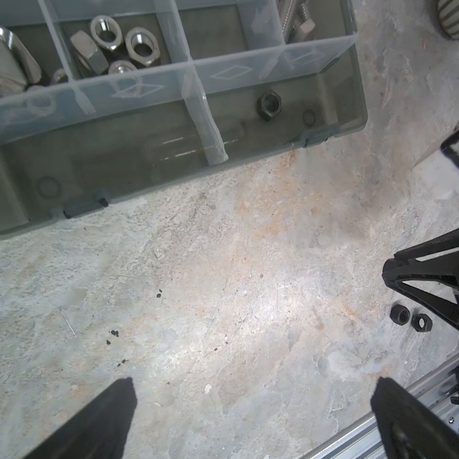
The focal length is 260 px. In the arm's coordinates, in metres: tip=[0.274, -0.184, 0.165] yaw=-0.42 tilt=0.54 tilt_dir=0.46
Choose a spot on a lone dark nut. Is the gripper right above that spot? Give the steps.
Lone dark nut: pixel (269, 105)
Going straight down, the gripper lands at: (192, 291)
Offset right in the picture ~ 0.074 m
Offset up in the picture ~ 0.167 m
Picture right, in the arm's axes = (cos(yaw), sin(yaw)) = (cos(-0.42), sin(-0.42)) = (0.913, -0.408)
Picture up, in the arm's axes = (-sin(yaw), cos(yaw)) = (0.408, 0.913)
Move = offset right * picture right + offset up * picture up = 0.074 * (0.913, -0.408) + 0.167 * (0.408, 0.913) = (0.136, 0.122) m
Goal = tip + move = (0.274, -0.184) + (0.136, 0.122) = (0.410, -0.062) m
Length of the move = sqrt(0.136**2 + 0.122**2) = 0.183 m
Lined up (within 0.02 m)? 0.183 >= 0.02, so no
